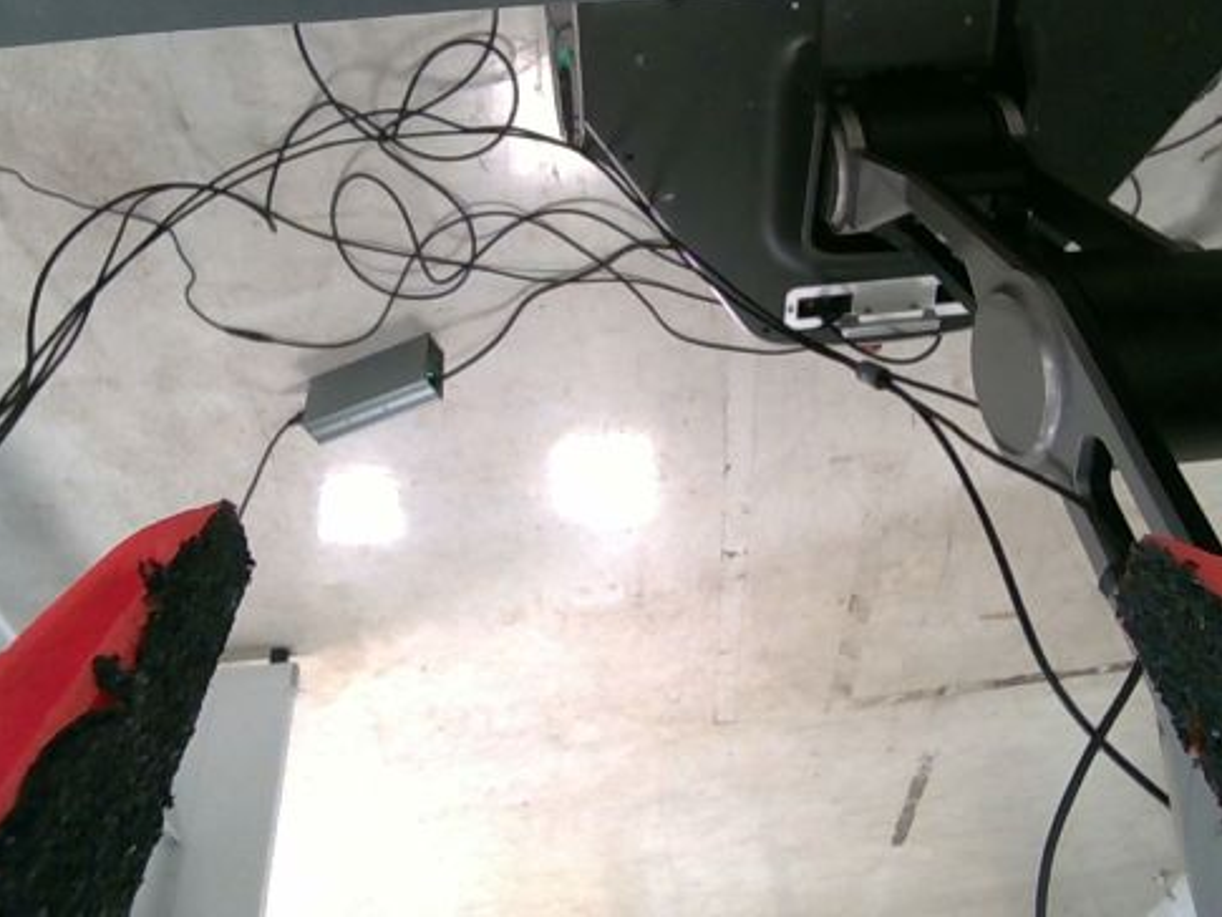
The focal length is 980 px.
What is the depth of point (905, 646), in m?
2.167
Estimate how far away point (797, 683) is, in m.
2.238
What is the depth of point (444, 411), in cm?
155.5
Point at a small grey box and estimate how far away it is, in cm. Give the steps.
Location: (381, 386)
Opposite edges: (303, 415), (442, 362)
Apparent size = sqrt((442 - 303)^2 + (415 - 362)^2) = 149 px
True size: about 21.8 cm
Depth = focal length * true size / apparent size = 980 * 21.8 / 149 = 143.4 cm
